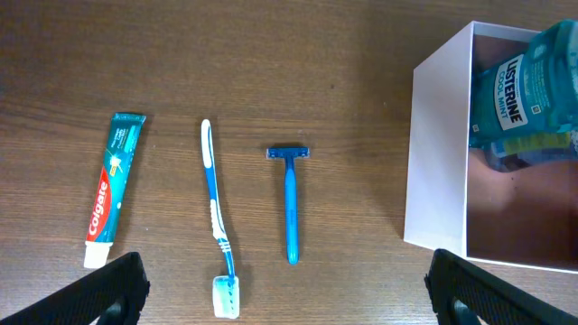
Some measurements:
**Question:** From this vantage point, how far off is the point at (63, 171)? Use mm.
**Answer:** It's 281 mm away.

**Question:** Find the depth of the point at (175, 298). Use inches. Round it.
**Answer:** Around 11 in.

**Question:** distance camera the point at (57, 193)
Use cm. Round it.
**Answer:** 28 cm, roughly.

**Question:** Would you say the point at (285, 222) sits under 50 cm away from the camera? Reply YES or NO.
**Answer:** YES

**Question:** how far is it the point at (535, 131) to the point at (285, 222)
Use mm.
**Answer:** It comes to 220 mm.

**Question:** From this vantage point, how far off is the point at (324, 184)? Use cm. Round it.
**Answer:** It's about 30 cm away.

